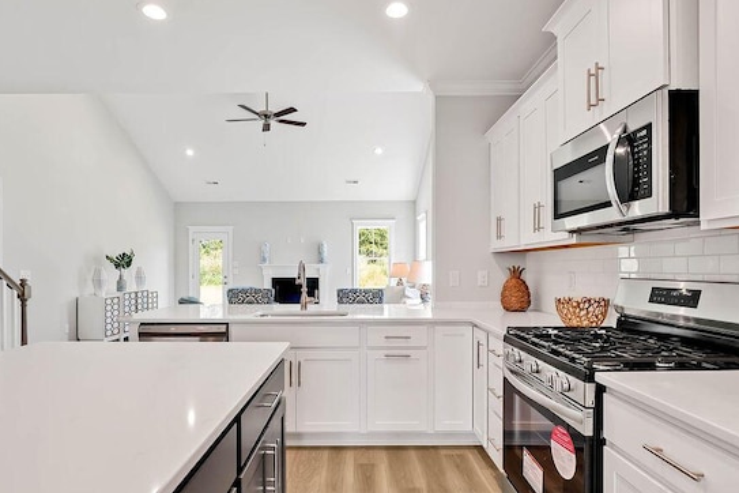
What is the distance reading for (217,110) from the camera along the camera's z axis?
714 centimetres

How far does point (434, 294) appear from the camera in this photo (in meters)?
3.67

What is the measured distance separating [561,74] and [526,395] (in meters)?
1.46

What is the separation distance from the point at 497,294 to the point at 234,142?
5733 mm

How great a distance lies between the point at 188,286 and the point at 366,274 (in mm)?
3659

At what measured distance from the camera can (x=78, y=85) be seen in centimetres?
375

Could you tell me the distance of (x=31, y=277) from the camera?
555 cm

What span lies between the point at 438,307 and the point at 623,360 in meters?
2.20

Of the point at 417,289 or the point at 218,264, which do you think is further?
the point at 218,264

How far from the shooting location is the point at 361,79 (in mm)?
3679

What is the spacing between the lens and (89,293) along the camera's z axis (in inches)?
265

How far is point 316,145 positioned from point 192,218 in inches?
139

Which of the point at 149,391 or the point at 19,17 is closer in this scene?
the point at 149,391

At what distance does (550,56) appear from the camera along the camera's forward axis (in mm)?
3151

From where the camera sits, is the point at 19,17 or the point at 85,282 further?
the point at 85,282

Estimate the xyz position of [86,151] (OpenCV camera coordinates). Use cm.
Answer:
(-395, -132, 676)

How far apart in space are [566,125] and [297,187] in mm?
7508

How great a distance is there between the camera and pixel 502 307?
134 inches

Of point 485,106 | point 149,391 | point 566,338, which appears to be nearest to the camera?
point 149,391

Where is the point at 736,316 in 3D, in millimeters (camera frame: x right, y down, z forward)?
(1159, 222, 1532)

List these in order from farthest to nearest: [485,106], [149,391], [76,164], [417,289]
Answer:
[417,289] > [76,164] > [485,106] > [149,391]

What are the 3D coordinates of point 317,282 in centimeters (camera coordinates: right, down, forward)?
(-105, 74, 983)

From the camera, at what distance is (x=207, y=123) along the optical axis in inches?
294
